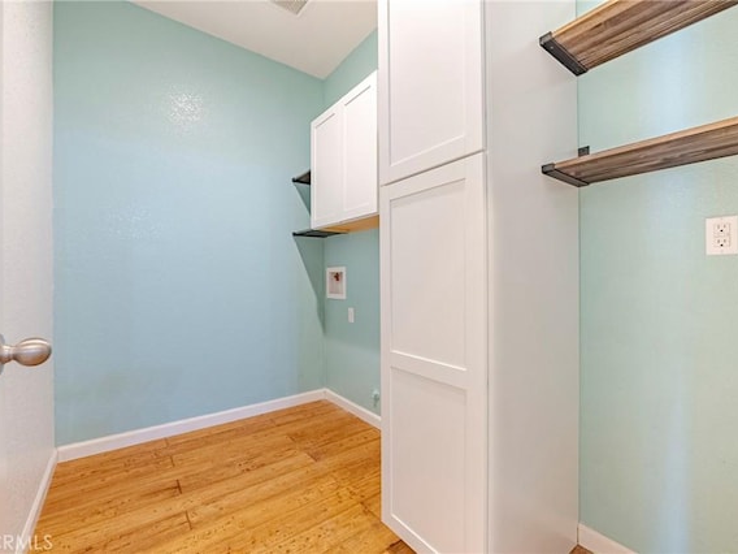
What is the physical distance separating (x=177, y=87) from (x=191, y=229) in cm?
101

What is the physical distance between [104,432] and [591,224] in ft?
9.83

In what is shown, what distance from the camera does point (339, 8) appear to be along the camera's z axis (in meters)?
2.32

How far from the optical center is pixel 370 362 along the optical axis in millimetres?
2586

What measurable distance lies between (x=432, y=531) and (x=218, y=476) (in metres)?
1.26

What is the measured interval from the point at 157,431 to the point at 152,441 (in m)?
0.07

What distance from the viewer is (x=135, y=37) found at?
89.9 inches

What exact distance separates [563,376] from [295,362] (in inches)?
85.1

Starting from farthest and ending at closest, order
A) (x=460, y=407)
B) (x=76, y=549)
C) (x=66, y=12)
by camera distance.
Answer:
(x=66, y=12)
(x=76, y=549)
(x=460, y=407)

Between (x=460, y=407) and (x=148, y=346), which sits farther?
(x=148, y=346)

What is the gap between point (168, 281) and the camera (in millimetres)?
2383

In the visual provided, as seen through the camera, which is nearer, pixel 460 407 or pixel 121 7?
pixel 460 407

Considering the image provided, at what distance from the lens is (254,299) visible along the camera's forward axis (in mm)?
2730

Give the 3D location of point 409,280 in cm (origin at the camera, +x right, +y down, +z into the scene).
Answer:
(17, 1, 137)

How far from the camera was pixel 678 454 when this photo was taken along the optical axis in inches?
46.5

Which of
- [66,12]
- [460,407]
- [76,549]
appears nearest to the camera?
[460,407]

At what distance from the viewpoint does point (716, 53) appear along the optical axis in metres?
1.09

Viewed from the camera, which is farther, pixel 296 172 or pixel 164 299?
pixel 296 172

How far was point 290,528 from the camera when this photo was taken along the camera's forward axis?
150cm

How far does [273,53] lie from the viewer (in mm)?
2761

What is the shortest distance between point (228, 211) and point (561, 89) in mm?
2267

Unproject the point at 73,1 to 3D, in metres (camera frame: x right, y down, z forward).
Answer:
(-1.83, -1.70, 2.08)

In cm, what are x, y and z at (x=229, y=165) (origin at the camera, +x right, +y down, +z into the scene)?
(-108, -86, 261)
